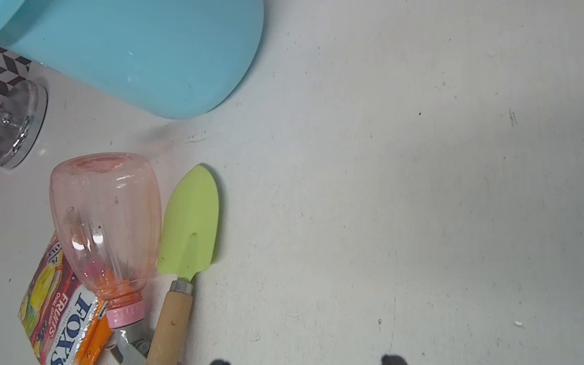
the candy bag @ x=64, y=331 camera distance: 13 in.
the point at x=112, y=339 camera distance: 13 in.
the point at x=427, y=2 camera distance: 10 in.
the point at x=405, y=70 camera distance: 9 in.
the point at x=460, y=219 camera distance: 8 in.
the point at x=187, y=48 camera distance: 10 in.
